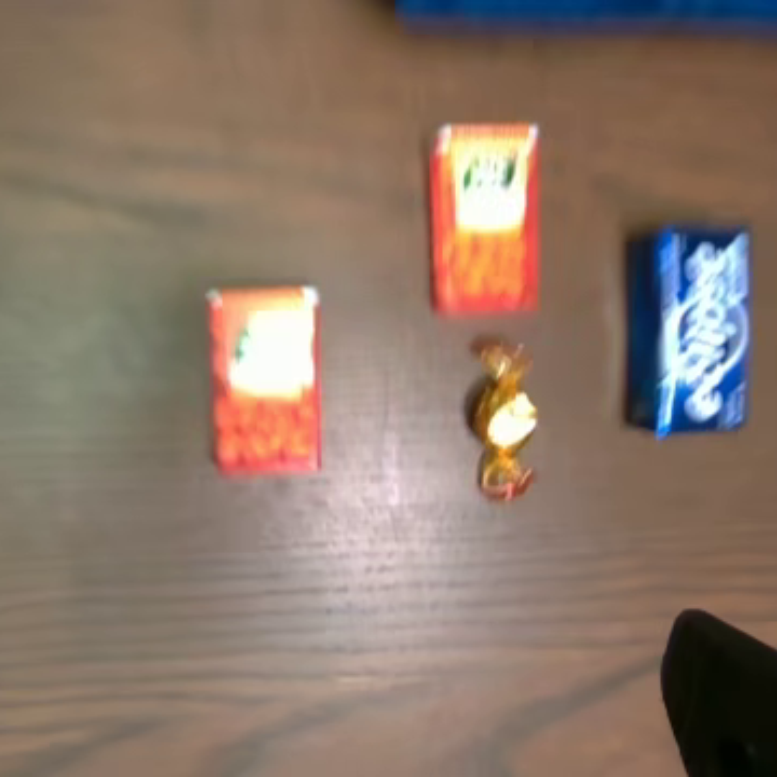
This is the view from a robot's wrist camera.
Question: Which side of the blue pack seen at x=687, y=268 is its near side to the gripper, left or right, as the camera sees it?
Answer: left

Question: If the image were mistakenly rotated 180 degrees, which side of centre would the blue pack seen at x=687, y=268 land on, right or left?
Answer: left

